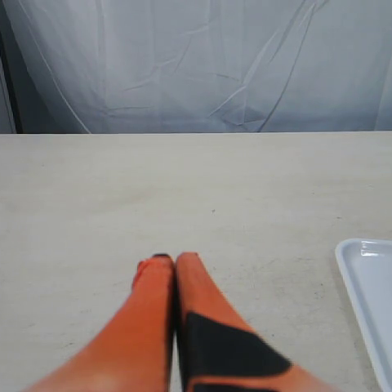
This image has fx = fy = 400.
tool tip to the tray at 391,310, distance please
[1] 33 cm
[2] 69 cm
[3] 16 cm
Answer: 1
